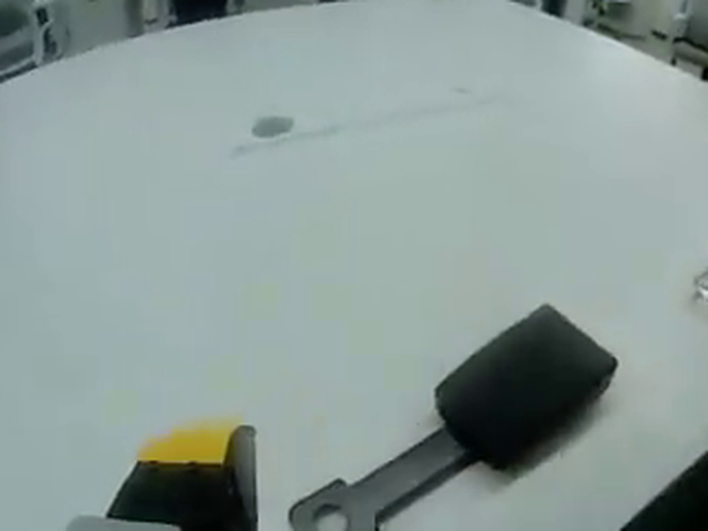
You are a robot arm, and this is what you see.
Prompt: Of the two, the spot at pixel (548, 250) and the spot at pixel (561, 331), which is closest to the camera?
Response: That's the spot at pixel (561, 331).

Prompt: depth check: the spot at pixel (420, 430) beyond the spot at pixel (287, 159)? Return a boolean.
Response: false

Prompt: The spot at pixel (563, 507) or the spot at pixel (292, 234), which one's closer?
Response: The spot at pixel (563, 507) is closer.

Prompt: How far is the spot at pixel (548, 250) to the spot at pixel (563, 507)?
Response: About 17.4 cm apart.

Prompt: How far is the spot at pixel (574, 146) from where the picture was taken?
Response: Roughly 39.4 cm.

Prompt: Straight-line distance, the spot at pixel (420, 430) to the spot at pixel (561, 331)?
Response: About 7.9 cm.

